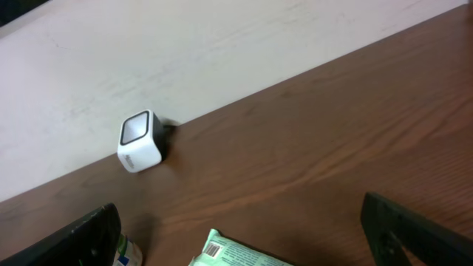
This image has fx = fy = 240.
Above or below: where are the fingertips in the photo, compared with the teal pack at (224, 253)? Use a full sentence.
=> The fingertips appear above the teal pack at (224, 253) in the photo.
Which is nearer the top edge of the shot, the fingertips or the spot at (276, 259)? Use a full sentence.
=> The fingertips are nearer the top of the shot than the spot at (276, 259).
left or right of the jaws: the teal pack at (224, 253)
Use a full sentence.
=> Measured against the claw, the teal pack at (224, 253) lies left.
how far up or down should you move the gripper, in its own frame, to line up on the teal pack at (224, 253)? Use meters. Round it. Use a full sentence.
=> The up/down move of the end effector in its own frame that lines it up with the teal pack at (224, 253) is 0.15 meters down.
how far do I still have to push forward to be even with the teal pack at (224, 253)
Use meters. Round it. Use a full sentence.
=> Counting only the direction the gripper points, the teal pack at (224, 253) is ahead of the jaw tips by 0.10 meters.
